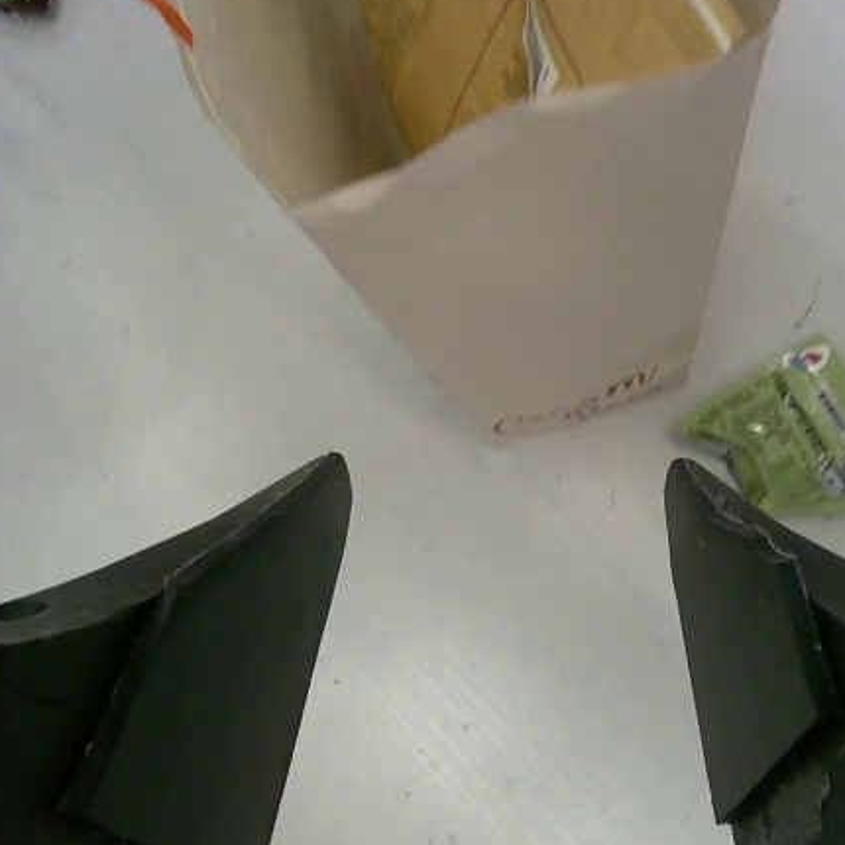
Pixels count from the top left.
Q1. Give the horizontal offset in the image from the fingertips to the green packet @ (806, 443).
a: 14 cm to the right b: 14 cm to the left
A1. a: 14 cm to the right

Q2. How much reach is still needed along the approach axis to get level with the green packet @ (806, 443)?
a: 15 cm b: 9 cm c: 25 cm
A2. a: 15 cm

